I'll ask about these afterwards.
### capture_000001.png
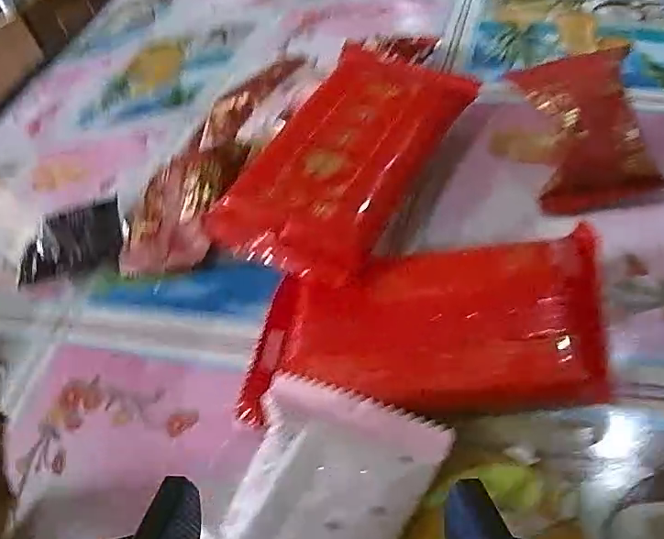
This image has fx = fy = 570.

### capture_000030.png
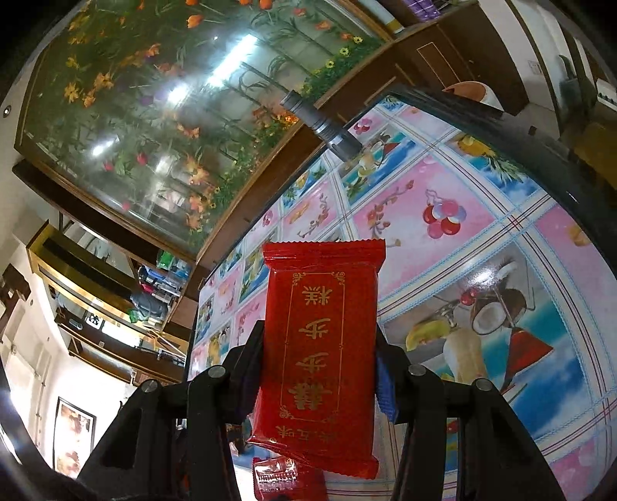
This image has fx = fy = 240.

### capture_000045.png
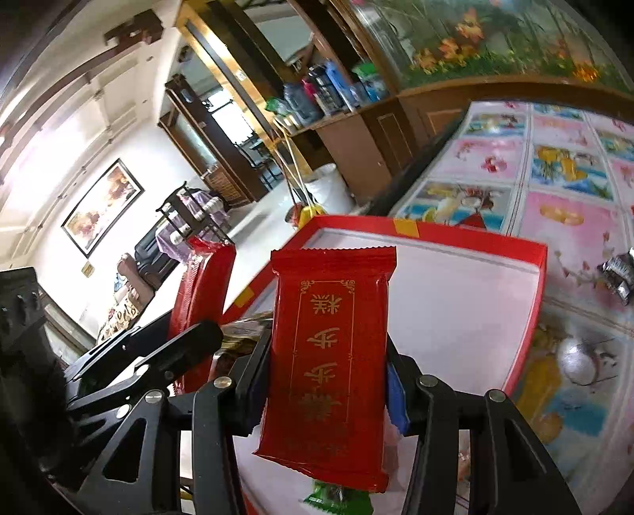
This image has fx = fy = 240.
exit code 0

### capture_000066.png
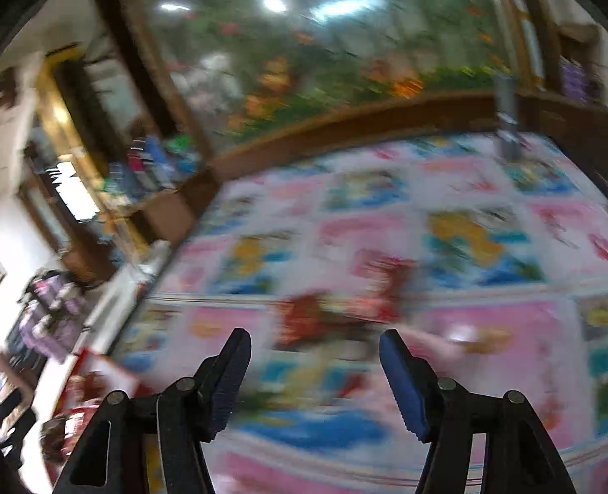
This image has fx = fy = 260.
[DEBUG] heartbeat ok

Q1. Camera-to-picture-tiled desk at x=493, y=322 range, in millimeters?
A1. The depth is 161mm.

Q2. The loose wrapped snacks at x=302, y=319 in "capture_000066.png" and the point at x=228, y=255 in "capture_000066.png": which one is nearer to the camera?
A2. The nearer one is the loose wrapped snacks at x=302, y=319 in "capture_000066.png".

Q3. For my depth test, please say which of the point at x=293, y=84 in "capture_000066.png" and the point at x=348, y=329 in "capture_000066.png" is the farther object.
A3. Probably the point at x=293, y=84 in "capture_000066.png".

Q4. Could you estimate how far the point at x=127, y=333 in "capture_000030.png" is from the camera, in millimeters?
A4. 3136mm from the camera.

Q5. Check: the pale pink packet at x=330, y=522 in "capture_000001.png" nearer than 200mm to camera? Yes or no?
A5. Yes.

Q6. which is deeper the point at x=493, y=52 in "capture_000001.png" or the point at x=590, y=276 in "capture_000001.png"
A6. The point at x=493, y=52 in "capture_000001.png" is further away.

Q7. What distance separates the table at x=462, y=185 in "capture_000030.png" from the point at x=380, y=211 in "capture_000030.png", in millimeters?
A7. About 100mm, straight-line.

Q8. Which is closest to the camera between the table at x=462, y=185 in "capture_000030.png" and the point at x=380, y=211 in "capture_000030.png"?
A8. The table at x=462, y=185 in "capture_000030.png" is in front.

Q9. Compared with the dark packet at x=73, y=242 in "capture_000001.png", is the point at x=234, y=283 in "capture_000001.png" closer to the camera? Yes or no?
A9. Yes.

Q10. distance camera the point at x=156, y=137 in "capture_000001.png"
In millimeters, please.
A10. I'd estimate 325mm.

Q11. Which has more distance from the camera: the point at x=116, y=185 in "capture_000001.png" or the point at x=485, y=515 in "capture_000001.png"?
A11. The point at x=116, y=185 in "capture_000001.png" is more distant.

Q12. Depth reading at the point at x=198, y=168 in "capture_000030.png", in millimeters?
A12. Around 1140mm.

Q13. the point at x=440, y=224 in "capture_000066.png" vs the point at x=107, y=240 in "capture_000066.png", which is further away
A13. The point at x=107, y=240 in "capture_000066.png" is deeper.

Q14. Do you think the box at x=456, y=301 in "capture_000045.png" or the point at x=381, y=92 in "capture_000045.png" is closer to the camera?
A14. It looks like the box at x=456, y=301 in "capture_000045.png" is nearer.

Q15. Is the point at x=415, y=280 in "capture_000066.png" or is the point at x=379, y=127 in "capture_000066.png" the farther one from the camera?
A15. The point at x=379, y=127 in "capture_000066.png" lies farther out.

